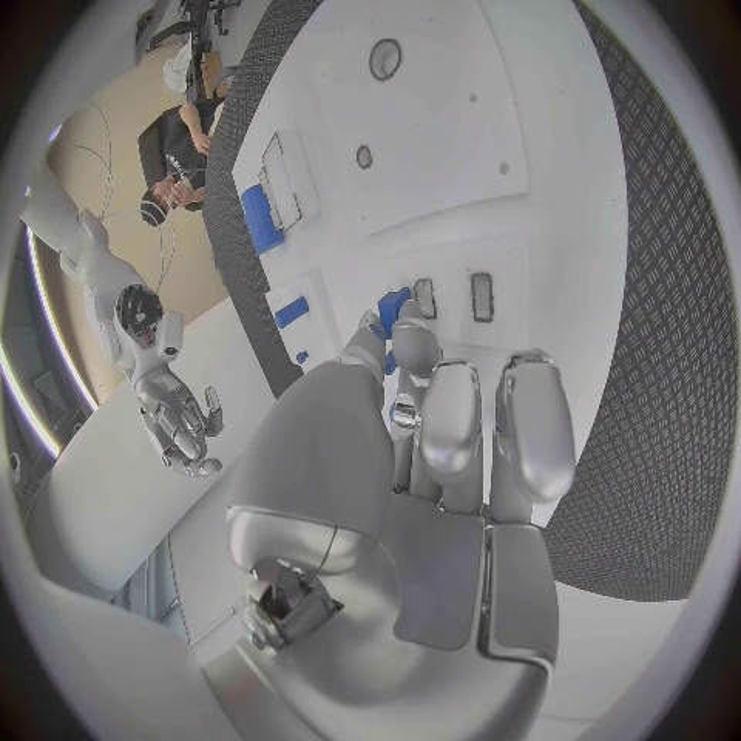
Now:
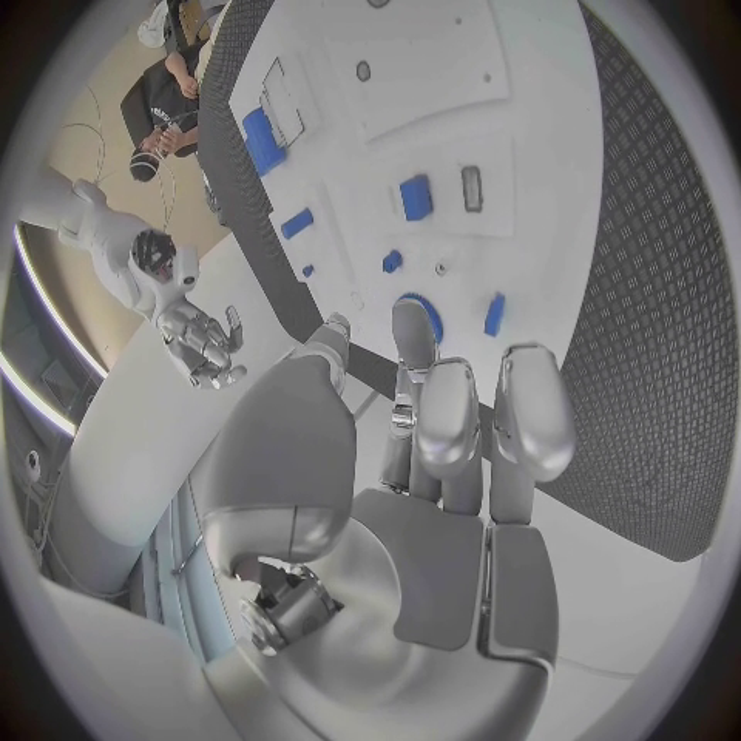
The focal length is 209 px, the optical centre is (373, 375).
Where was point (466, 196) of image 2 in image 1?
[475, 305]
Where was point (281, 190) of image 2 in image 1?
[278, 274]
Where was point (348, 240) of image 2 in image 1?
[344, 334]
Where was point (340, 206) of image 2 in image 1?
[336, 299]
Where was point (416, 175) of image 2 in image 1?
[419, 278]
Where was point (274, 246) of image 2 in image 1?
[269, 324]
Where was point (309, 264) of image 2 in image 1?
[304, 351]
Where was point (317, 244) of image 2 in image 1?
[312, 333]
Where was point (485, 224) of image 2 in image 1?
[495, 336]
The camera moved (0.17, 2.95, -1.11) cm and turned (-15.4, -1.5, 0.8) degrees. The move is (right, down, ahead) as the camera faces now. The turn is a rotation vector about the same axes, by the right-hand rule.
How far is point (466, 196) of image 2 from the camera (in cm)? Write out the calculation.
Match in image 1: (475, 305)
Lens distortion: too large to triangulate
Depth ≈ 10.5 cm
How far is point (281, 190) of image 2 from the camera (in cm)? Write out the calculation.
Match in image 1: (278, 274)
Lens distortion: too large to triangulate
Depth ≈ 22.9 cm
